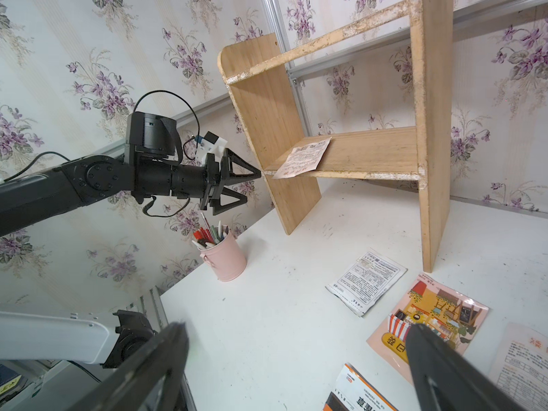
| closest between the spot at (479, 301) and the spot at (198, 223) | spot at (479, 301) |
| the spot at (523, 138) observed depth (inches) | 17.4 |
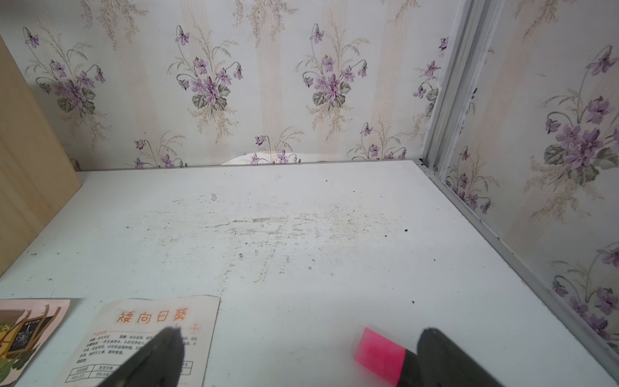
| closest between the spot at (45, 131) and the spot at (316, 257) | spot at (316, 257) |
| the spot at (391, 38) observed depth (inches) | 17.5 |
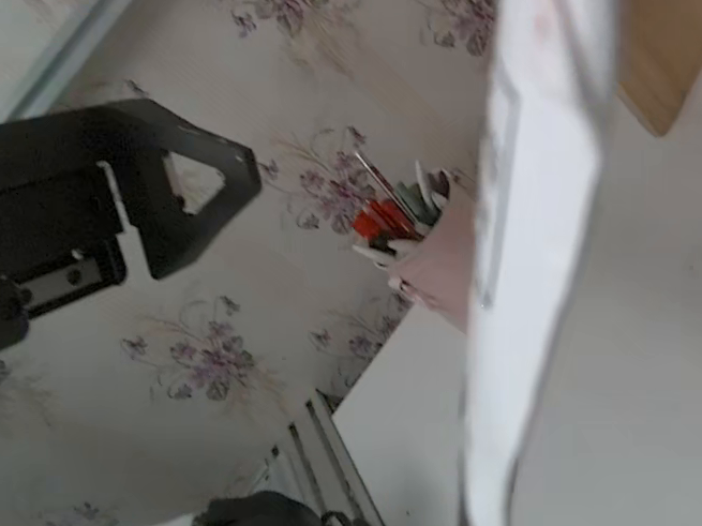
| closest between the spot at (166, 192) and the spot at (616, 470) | spot at (166, 192) |
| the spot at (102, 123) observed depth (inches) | 11.1 |
